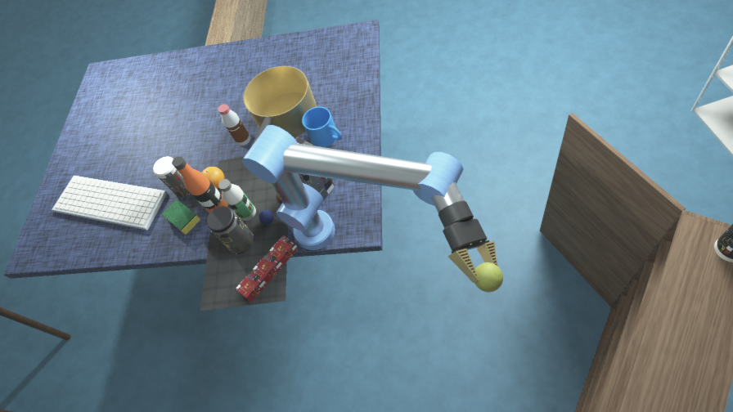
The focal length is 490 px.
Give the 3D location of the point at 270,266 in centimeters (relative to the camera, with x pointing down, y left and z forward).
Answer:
(15.6, 24.5, 125.6)

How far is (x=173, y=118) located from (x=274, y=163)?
84.5 cm

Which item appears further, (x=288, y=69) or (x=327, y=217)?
(x=288, y=69)

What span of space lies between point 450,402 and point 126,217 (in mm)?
1279

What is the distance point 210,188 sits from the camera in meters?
1.33

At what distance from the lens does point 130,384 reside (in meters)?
2.07

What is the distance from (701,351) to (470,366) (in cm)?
90.4

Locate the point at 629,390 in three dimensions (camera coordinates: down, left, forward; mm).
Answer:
(396, -565, 1057)

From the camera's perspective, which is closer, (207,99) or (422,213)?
(207,99)

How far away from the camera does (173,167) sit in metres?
1.38

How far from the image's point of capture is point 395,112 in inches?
100.41

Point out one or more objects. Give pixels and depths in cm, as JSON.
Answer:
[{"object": "can", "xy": [170, 176], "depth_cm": 138.1}, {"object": "sponge", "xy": [181, 217], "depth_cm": 139.3}, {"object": "keyboard", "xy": [110, 202], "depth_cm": 149.2}, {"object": "ball", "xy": [266, 217], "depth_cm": 133.4}]

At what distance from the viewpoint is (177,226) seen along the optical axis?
1.38m

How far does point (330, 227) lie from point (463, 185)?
3.685ft

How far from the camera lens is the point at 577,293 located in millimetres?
1920

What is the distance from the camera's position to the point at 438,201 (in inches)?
40.95

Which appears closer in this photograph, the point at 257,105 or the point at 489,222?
the point at 257,105

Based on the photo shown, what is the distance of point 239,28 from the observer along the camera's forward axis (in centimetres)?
270.8
